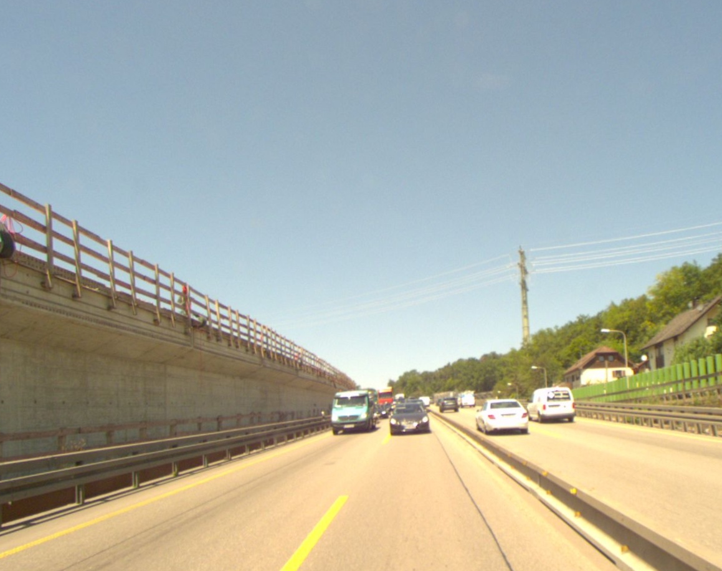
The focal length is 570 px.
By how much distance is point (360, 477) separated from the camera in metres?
12.1

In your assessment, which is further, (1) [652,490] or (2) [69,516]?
(2) [69,516]

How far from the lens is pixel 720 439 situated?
16573mm

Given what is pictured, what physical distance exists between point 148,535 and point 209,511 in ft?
5.26

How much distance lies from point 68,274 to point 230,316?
476 inches

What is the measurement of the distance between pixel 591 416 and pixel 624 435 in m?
10.4

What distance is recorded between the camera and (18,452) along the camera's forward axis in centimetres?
1338

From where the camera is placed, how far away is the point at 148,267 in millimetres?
18562

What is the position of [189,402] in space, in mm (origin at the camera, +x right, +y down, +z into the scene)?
(-6887, 4846, 23369)

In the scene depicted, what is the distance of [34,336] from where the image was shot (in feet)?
46.0

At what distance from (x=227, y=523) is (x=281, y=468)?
6989 mm

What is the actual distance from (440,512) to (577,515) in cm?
247

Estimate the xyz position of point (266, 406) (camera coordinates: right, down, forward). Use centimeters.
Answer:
(-573, 765, 3531)

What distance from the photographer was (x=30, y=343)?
558 inches

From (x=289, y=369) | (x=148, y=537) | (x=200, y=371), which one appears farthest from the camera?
(x=289, y=369)

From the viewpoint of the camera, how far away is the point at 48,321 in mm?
13740

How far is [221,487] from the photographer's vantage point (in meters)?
11.8

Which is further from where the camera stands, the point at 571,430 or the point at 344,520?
the point at 571,430

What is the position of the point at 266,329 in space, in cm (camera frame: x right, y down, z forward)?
(-505, 257, 3191)

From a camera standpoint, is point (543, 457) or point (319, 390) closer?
point (543, 457)

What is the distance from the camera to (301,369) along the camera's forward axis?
1608 inches

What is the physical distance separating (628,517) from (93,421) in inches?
582

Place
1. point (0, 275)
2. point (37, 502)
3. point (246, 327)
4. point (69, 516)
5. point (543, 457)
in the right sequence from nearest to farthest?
1. point (37, 502)
2. point (69, 516)
3. point (0, 275)
4. point (543, 457)
5. point (246, 327)
